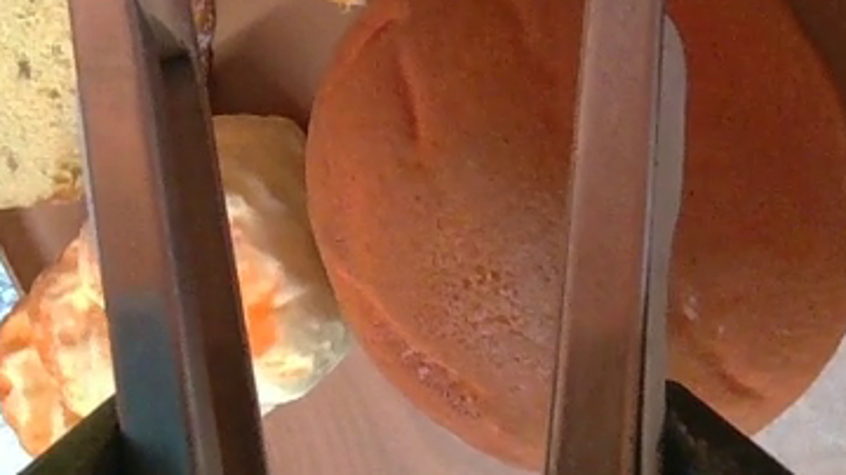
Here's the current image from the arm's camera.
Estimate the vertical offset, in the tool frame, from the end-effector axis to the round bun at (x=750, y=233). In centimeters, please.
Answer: Up 0.7 centimetres.
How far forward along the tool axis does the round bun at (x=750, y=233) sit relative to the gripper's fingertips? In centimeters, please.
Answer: 2.6 centimetres.
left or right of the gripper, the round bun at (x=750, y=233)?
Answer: Right.
